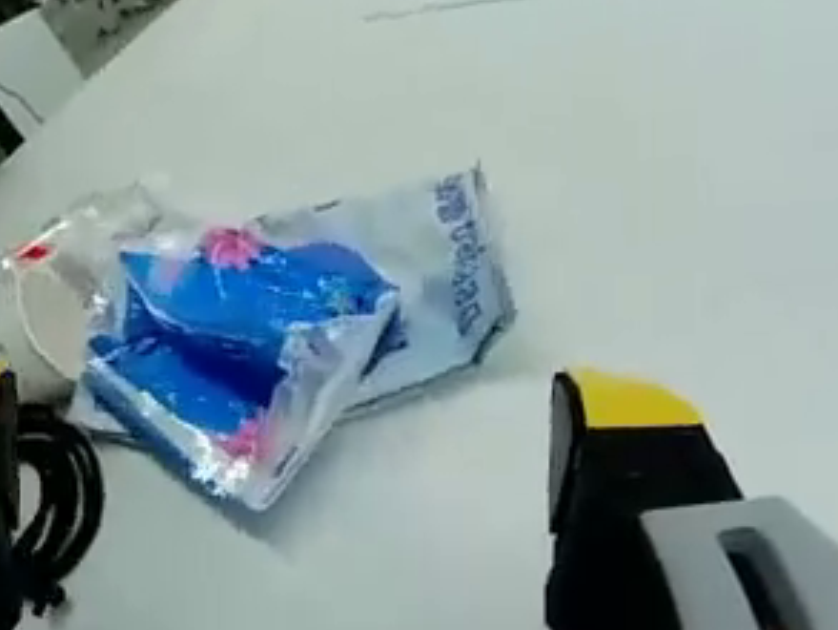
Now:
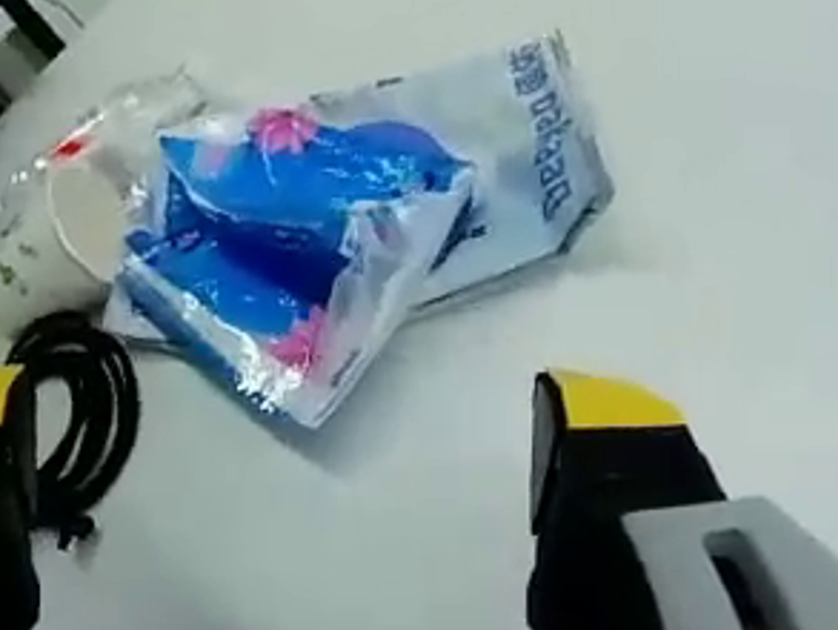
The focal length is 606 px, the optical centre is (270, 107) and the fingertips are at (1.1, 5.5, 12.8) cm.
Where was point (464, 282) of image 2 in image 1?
[391, 388]
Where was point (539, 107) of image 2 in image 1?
[458, 234]
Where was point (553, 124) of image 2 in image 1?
[470, 250]
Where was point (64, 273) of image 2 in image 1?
[32, 369]
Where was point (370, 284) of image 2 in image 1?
[305, 392]
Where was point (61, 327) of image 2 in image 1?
[29, 418]
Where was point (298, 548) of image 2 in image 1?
[250, 614]
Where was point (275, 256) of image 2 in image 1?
[223, 364]
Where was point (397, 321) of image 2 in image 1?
[330, 422]
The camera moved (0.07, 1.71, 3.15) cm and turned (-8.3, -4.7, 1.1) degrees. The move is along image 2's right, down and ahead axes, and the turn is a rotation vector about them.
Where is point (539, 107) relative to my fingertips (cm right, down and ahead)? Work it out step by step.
Same point in image 1: (458, 234)
Lens distortion: too large to triangulate
Depth by eye ≈ 21.2 cm
Right of the camera ≈ 10.1 cm
Down from the camera ≈ 0.0 cm
Offset = (right, down, depth) - fingertips = (10.1, 0.0, 21.2) - (1.1, 5.5, 12.8) = (9.0, -5.5, 8.4) cm
Is that point where the fingertips would close? no
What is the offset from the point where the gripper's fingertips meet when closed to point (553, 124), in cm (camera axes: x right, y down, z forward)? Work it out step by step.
Same point in image 1: (470, 250)
Lens distortion: too large to triangulate
Depth by eye ≈ 20.0 cm
Right of the camera ≈ 10.1 cm
Down from the camera ≈ 0.6 cm
Offset = (right, down, depth) - fingertips = (10.1, 0.6, 20.0) - (1.1, 5.5, 12.8) = (9.0, -4.9, 7.2) cm
Is that point where the fingertips would close? no
